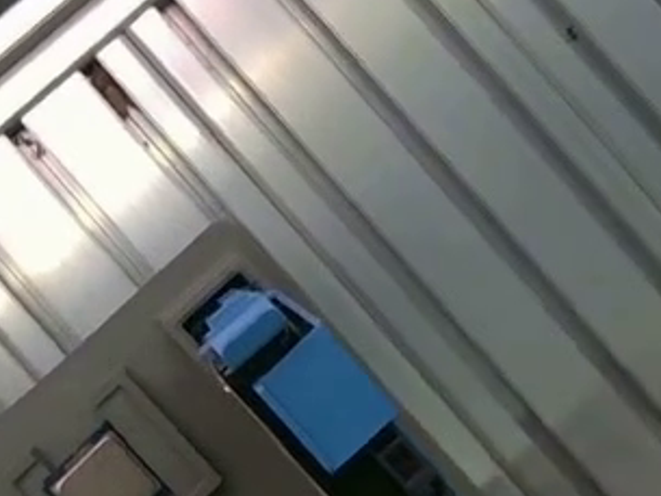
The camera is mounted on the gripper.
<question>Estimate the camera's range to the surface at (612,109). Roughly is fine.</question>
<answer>Approx. 38 centimeters</answer>
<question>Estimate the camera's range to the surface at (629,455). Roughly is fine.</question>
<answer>Approx. 37 centimeters</answer>
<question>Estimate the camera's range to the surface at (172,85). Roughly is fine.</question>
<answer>Approx. 35 centimeters</answer>
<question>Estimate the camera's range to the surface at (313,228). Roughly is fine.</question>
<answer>Approx. 36 centimeters</answer>
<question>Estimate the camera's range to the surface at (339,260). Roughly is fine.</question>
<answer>Approx. 36 centimeters</answer>
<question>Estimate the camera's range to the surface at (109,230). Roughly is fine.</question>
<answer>Approx. 34 centimeters</answer>
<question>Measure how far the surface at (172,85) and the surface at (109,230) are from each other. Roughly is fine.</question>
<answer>Approx. 6 centimeters</answer>
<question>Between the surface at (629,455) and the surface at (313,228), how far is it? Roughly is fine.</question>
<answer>Approx. 16 centimeters</answer>
